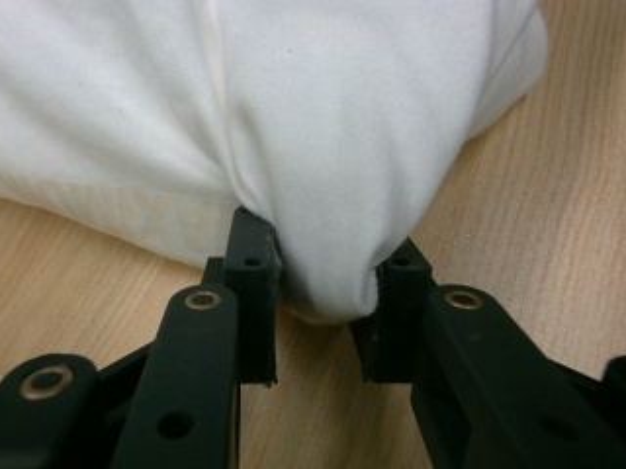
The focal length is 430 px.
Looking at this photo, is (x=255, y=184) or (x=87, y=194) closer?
(x=255, y=184)

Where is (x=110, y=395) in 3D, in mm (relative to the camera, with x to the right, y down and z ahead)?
(-31, 25, 62)

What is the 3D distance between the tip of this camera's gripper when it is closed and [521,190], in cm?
5.7

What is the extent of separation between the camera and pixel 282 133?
7.9 centimetres

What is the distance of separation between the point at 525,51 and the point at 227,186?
0.078m

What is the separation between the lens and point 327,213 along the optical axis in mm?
81

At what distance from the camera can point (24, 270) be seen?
13.0 cm

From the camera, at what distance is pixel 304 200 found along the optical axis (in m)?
0.081

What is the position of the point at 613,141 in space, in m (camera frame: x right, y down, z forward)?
(0.080, -0.025, 0.120)

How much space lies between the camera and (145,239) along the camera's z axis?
0.378 feet

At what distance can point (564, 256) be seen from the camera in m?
0.109

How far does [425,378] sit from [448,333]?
0.052ft

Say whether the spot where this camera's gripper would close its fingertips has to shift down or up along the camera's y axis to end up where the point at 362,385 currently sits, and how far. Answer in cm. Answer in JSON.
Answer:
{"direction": "down", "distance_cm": 3.4}

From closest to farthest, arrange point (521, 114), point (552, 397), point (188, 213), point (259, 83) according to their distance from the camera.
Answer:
point (552, 397), point (259, 83), point (188, 213), point (521, 114)

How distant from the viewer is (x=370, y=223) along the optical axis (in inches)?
3.13

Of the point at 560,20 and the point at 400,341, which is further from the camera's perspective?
the point at 560,20

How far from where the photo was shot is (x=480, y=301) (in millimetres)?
72

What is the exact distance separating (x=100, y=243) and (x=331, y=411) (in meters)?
0.087

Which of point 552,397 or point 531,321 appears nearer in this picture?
point 552,397

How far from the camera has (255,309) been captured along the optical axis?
75 mm

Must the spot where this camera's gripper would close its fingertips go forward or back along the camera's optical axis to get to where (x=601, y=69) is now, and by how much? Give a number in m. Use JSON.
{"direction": "forward", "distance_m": 0.019}

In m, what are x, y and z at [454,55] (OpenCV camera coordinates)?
(0.026, -0.033, 0.080)

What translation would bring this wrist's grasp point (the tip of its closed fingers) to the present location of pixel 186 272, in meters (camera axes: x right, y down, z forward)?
(-0.036, 0.009, 0.009)

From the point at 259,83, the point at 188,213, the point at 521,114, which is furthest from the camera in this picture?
the point at 521,114

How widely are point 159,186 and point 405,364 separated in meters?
0.067

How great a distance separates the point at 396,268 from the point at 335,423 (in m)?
0.044

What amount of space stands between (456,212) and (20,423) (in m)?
0.105
